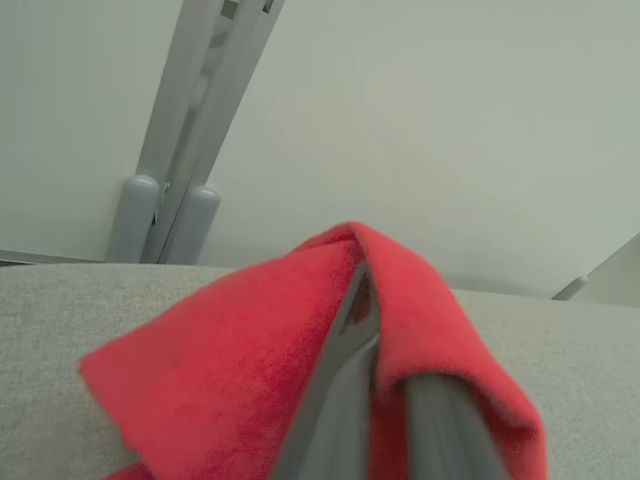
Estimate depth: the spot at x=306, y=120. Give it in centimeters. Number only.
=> 51.9
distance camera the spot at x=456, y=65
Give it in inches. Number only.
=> 19.7
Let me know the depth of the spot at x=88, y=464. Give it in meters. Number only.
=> 0.189
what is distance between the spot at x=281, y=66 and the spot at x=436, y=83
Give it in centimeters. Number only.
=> 19.4
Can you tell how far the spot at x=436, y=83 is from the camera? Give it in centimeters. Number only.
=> 51.3
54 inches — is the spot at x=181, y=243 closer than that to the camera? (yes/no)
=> yes
